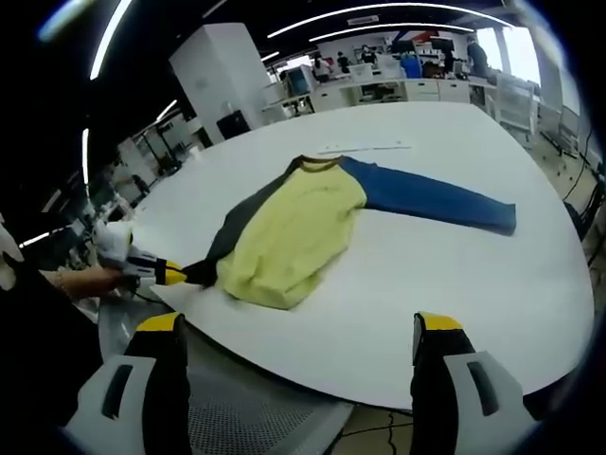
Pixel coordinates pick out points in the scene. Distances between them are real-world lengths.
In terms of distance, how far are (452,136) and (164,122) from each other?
262.29 inches

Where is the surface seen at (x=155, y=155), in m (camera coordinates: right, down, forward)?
(-4.556, -2.307, 4.873)

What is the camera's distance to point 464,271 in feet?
0.658

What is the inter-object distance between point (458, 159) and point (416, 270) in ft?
1.121

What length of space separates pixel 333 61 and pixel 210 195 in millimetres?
6662

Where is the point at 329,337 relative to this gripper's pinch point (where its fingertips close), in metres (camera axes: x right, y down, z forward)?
(0.027, 0.080, 0.092)

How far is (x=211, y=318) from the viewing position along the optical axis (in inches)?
11.79

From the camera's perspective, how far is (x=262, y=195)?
0.506m

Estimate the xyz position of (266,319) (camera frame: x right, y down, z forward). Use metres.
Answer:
(-0.048, 0.133, 0.268)

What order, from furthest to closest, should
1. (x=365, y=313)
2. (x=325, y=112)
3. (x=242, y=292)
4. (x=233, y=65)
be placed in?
(x=233, y=65)
(x=325, y=112)
(x=242, y=292)
(x=365, y=313)

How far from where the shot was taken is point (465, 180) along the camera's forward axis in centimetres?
30.4

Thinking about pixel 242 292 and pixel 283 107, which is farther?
pixel 283 107

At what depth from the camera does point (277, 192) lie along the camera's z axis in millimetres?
488

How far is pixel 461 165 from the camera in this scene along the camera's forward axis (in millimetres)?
337

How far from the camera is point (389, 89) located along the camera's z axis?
10.733ft

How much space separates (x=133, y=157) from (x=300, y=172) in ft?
21.536

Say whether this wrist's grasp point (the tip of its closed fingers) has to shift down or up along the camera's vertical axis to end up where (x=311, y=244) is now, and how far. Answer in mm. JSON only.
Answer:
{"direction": "up", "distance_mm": 30}

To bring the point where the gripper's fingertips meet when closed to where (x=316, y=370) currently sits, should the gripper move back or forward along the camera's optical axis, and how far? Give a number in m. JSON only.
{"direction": "forward", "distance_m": 0.067}

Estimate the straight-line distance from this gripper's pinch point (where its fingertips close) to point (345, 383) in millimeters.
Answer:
132

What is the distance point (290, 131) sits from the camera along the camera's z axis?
0.915 m

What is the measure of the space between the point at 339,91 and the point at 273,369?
250.7cm

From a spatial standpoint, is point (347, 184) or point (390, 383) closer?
point (390, 383)

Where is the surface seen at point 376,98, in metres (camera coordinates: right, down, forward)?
(1.725, -2.917, 3.556)

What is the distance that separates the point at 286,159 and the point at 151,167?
644.3 centimetres

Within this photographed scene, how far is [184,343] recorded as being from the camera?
0.266ft

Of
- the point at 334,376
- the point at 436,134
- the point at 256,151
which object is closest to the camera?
the point at 334,376

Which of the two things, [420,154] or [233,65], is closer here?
[420,154]
